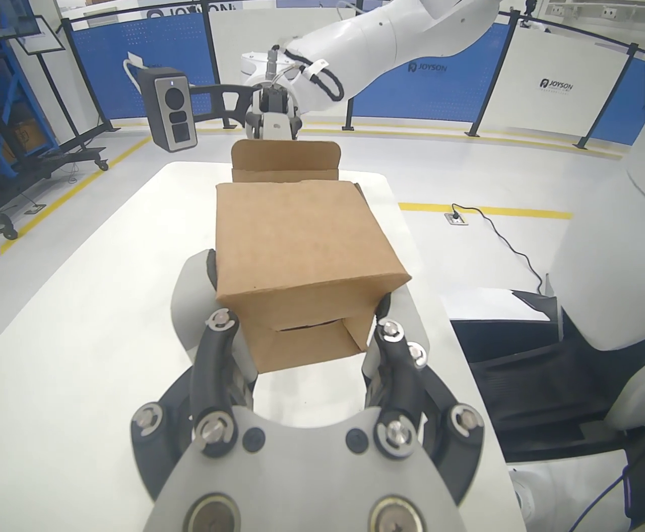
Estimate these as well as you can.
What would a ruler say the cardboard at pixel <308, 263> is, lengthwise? about 10.9 centimeters
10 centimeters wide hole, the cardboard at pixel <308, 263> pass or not yes
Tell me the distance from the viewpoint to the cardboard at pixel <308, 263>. about 9.9 centimeters
